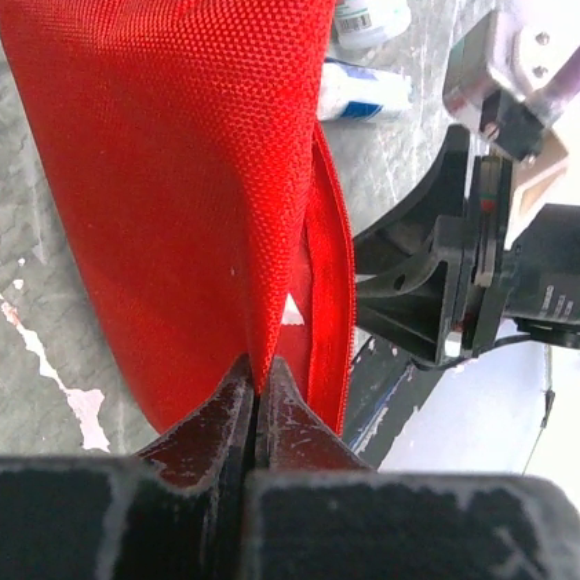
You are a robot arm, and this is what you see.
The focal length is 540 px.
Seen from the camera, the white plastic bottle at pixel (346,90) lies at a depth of 0.311 meters.
